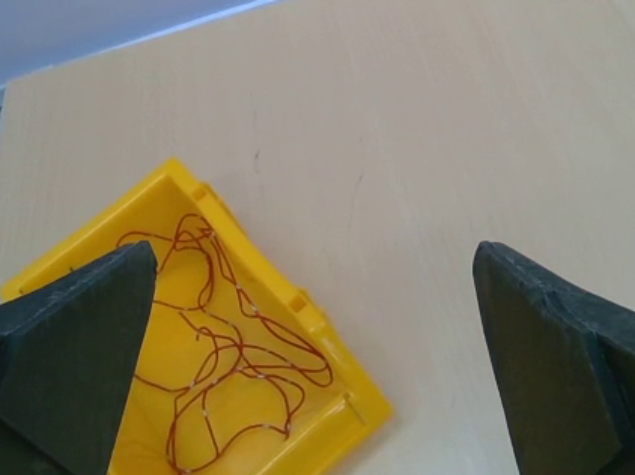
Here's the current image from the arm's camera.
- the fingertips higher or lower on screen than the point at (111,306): Higher.
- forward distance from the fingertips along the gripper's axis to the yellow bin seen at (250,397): 4 centimetres.
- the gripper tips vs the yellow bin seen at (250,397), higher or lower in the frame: Higher.
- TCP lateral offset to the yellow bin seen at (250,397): 4 centimetres left.
